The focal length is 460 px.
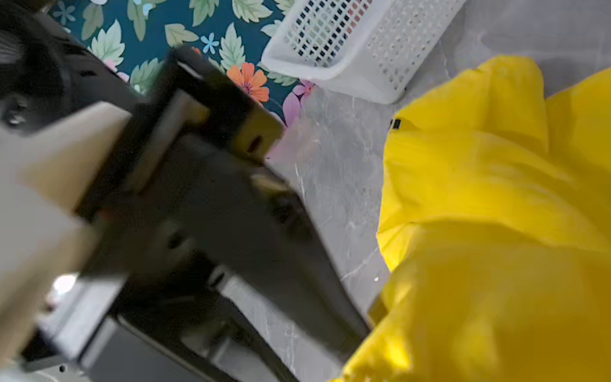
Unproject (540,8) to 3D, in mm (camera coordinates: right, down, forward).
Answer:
(243, -175, 501)

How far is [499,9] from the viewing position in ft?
1.789

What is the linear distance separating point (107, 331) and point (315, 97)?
682 millimetres

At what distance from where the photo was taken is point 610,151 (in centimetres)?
31.8

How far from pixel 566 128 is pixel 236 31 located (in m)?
0.563

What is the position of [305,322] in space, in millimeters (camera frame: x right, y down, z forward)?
(0, 32, 116)

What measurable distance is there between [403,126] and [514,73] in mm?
91

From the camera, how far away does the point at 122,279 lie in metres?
0.119

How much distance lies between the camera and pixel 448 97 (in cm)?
37.6

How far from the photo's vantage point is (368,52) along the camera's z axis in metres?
0.498

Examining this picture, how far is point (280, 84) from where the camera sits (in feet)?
2.728

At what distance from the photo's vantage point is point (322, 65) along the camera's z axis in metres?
0.730

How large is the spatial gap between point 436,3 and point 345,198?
9.15 inches

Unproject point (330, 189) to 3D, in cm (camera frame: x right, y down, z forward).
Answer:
(3.2, 0.1, 59.6)

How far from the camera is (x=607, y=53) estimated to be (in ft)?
1.345

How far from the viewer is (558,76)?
0.435 meters
